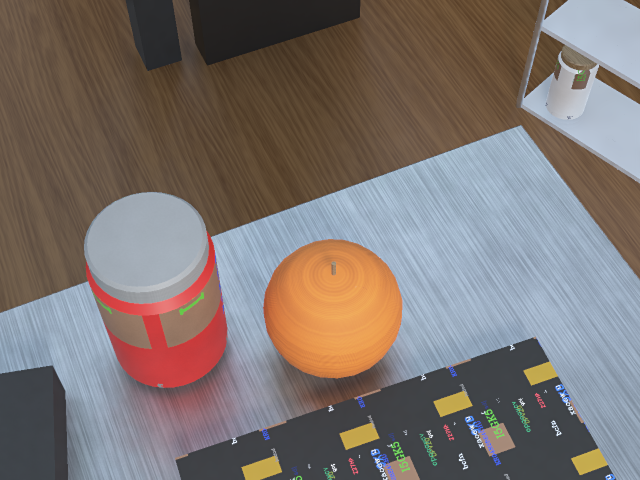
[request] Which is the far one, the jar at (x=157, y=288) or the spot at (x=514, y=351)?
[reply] Looks like the spot at (x=514, y=351).
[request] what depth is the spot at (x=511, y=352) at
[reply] The camera is 21.5 in from the spot at (x=511, y=352).
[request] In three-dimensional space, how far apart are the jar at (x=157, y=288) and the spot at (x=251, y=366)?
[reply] roughly 4.5 in
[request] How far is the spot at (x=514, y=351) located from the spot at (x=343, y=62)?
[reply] 58.1 in or so.
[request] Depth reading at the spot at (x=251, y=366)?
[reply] 22.1 in, roughly.
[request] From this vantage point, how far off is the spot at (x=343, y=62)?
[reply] 77.0 in from the camera.
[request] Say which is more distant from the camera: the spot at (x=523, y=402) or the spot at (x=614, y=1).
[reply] the spot at (x=614, y=1)
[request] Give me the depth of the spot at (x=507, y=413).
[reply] The camera is 20.7 in from the spot at (x=507, y=413).
